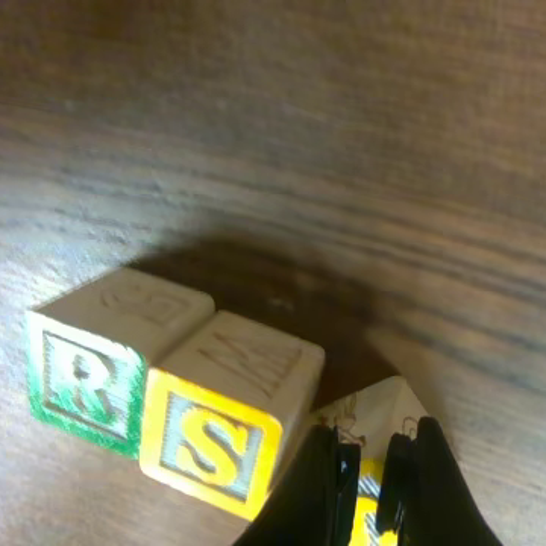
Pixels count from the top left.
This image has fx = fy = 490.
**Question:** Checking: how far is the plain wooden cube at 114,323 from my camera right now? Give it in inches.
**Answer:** The camera is 4.1in from the plain wooden cube at 114,323.

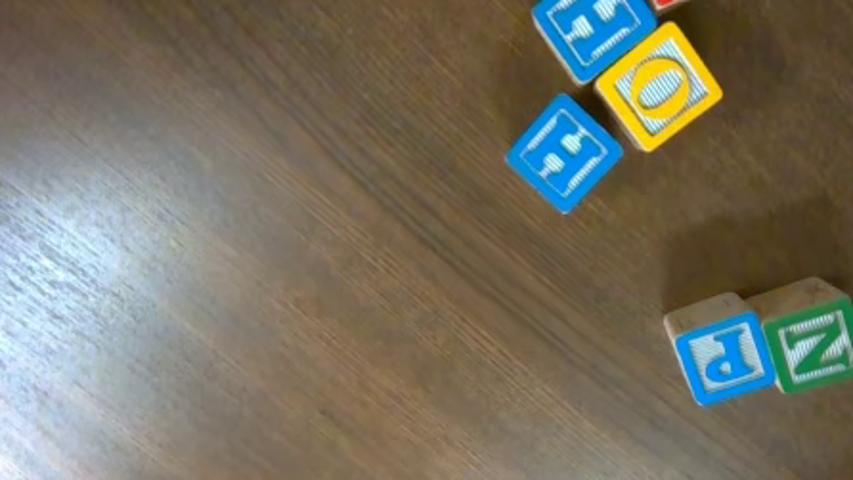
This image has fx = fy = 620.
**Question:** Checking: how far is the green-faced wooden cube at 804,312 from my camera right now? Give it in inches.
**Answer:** The camera is 8.6in from the green-faced wooden cube at 804,312.

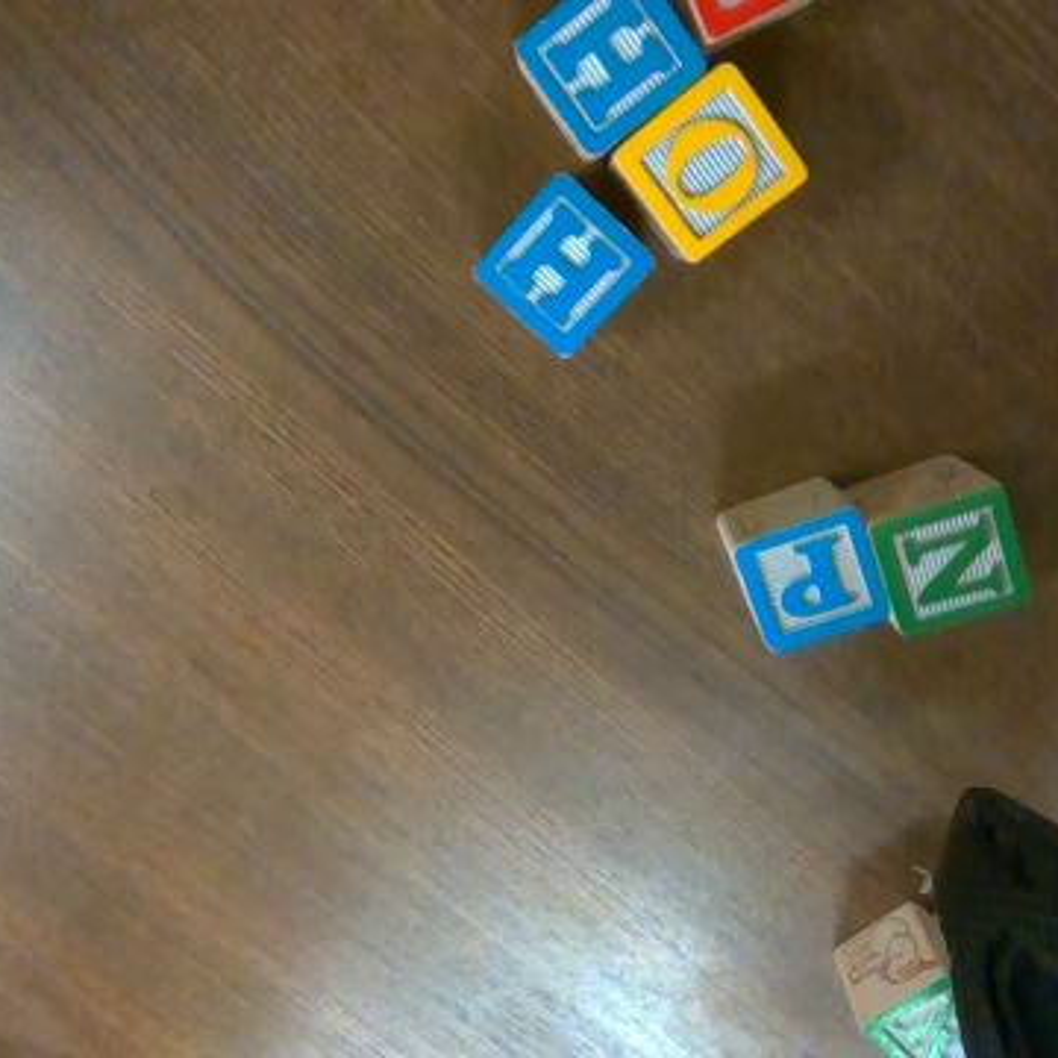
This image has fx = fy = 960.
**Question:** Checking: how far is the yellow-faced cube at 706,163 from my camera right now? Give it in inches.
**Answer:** The camera is 8.1in from the yellow-faced cube at 706,163.

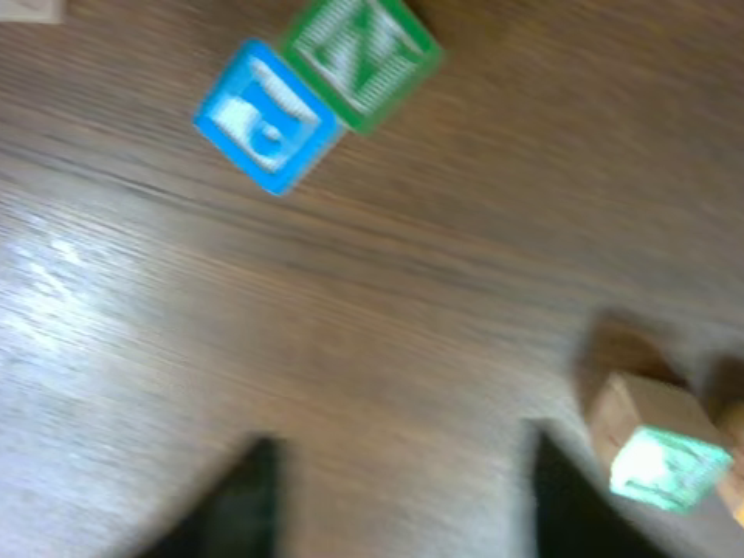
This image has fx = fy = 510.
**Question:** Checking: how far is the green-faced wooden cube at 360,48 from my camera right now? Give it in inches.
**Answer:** The camera is 4.9in from the green-faced wooden cube at 360,48.

